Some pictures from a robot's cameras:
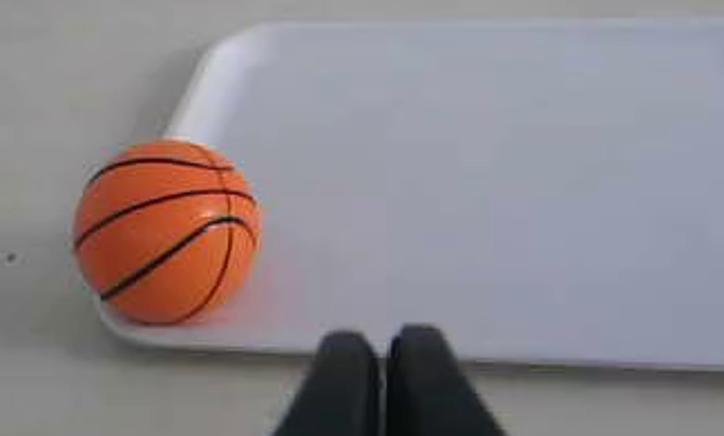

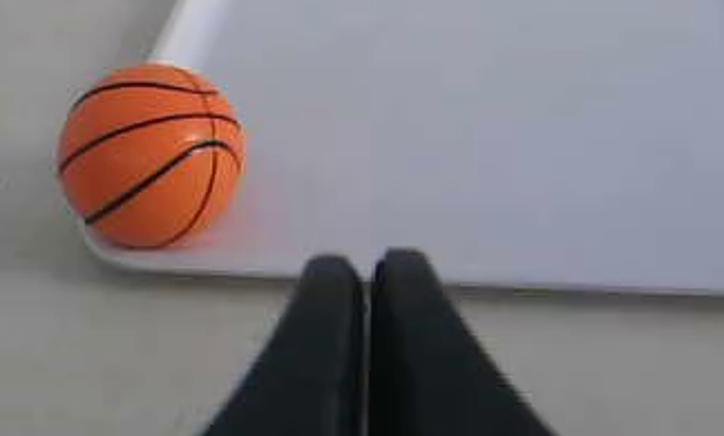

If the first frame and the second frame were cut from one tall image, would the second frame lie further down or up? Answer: down
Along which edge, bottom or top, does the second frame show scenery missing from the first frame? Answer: bottom
